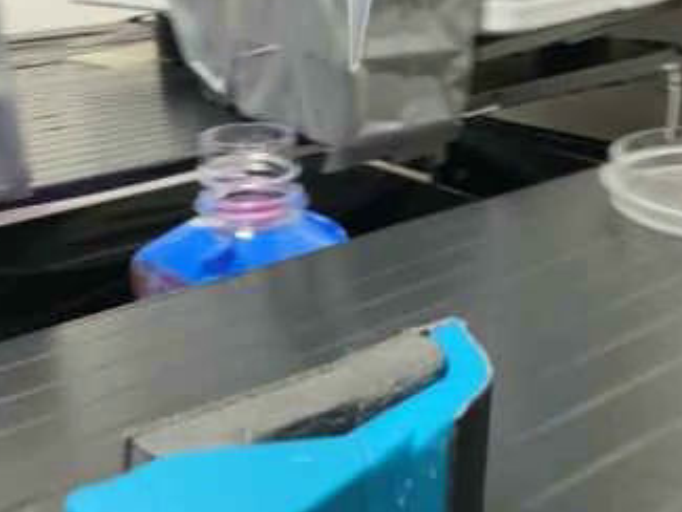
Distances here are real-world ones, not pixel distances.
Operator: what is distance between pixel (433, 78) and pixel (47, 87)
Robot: 0.295 m
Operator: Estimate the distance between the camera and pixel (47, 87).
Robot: 0.618 m
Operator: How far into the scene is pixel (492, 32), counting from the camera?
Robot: 0.473 m
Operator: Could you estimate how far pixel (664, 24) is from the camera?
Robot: 0.755 m
